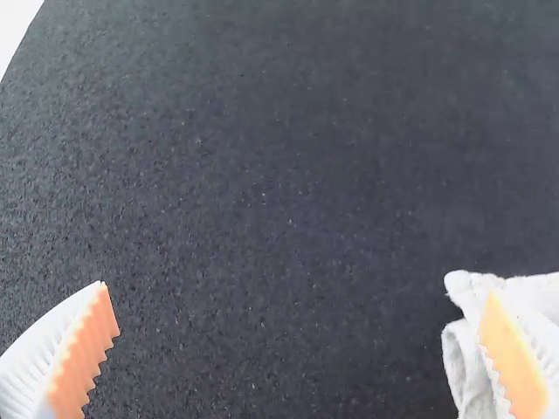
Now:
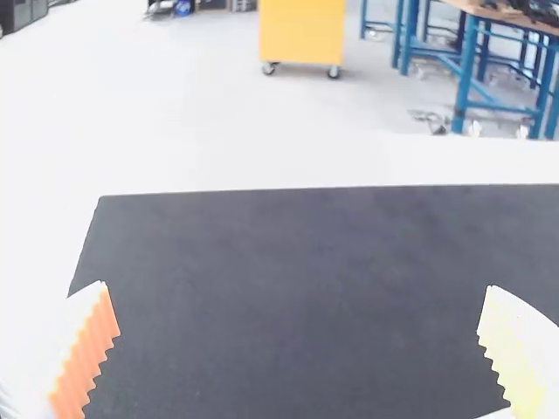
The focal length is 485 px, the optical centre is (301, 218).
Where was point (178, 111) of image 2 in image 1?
out of view
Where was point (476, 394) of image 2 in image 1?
out of view
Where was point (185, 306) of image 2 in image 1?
[189, 20]
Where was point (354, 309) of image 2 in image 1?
[441, 36]
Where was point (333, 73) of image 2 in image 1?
out of view
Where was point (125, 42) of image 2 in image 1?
out of view
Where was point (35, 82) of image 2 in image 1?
out of view
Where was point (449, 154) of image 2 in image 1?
out of view
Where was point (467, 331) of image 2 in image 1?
out of view
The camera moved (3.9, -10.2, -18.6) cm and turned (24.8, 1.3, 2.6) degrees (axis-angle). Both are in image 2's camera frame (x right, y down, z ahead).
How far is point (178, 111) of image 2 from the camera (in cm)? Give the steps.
Same point in image 1: out of view, so can't triangulate
Estimated depth ≈ 317.2 cm
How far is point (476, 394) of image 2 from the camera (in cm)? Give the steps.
Same point in image 1: out of view, so can't triangulate
Estimated depth ≈ 46.4 cm
